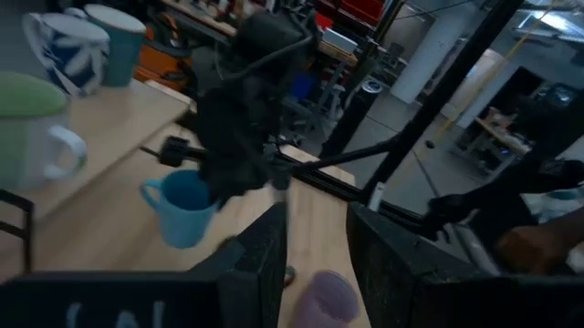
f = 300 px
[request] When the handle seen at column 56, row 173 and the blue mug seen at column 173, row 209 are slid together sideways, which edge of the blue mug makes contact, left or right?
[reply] left
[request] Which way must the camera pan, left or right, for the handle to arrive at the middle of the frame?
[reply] left
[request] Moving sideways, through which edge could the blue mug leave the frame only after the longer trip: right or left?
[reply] right
